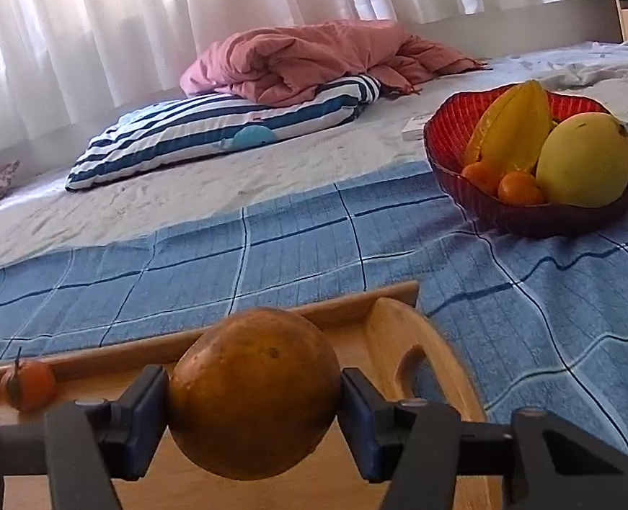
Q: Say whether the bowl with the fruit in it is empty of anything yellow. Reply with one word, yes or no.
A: No
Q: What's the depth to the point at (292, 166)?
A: The point at (292, 166) sits about 86 cm away.
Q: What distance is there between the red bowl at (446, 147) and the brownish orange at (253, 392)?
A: 43 cm
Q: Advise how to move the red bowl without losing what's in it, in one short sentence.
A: Keep it level and move it slowly so the fruit doesn't roll out.
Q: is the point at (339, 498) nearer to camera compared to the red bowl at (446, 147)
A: yes
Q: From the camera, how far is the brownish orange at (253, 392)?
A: It's roughly 11 cm from the lens.
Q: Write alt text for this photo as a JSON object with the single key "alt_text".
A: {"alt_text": "A gripper holds a round brownish-orange fruit over a wooden tray on a blue checked cloth, with a red bowl of fruit and a striped pillow behind."}
